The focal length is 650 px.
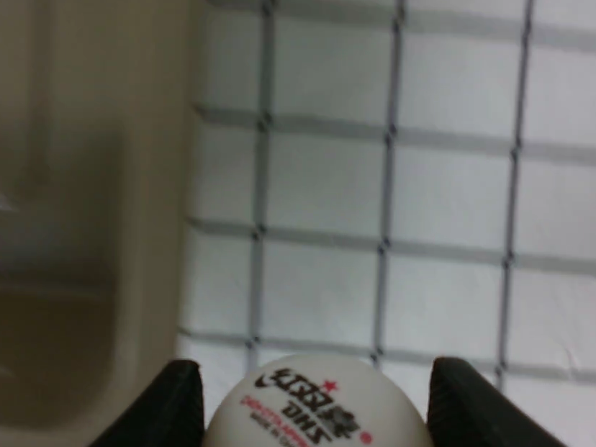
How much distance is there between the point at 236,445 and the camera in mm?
96

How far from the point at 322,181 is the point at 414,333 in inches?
2.68

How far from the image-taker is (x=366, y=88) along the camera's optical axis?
0.806 feet

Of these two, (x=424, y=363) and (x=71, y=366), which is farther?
(x=424, y=363)

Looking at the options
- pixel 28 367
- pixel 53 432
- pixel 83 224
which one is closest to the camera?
pixel 53 432

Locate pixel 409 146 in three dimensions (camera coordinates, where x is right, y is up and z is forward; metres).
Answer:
(0.042, 0.029, 0.247)

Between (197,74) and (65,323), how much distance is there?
0.331 feet

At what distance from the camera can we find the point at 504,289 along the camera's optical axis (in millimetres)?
250

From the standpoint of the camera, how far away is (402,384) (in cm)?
24.8

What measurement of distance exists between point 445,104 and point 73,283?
154 millimetres

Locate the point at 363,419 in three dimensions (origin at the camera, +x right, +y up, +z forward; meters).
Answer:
(0.010, -0.030, 0.100)

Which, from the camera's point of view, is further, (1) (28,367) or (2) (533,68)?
(2) (533,68)

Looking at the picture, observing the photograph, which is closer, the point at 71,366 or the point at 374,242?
the point at 71,366

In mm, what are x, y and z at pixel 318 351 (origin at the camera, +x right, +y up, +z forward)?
(8, -49, 247)

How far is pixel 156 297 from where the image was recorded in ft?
0.525

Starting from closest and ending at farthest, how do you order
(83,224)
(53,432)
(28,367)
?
(53,432) < (28,367) < (83,224)

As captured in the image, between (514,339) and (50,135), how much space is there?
189 millimetres

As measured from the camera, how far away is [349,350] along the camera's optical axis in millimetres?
248

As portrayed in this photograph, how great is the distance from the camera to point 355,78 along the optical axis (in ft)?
0.805

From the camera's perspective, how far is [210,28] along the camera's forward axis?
242 mm

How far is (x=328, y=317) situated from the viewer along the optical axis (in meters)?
0.247

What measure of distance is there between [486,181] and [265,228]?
86 millimetres
